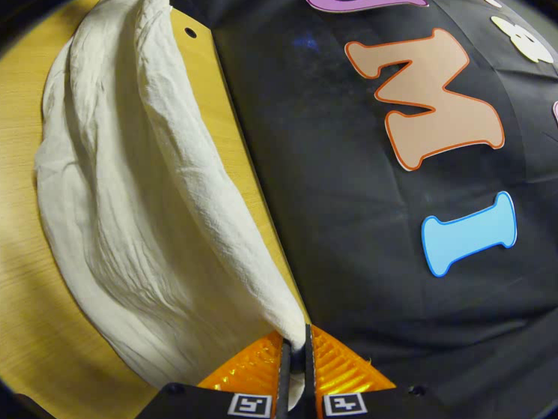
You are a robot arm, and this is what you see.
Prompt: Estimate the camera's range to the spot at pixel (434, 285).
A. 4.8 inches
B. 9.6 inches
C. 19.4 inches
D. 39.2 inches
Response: C

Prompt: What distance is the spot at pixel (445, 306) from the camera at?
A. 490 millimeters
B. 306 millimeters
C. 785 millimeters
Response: A

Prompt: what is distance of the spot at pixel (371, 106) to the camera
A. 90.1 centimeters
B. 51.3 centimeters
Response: B

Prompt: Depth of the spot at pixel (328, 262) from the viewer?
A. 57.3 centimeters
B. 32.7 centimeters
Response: A

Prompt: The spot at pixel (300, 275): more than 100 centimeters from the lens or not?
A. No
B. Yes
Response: A

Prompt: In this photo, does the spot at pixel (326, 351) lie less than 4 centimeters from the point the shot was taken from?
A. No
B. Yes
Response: A

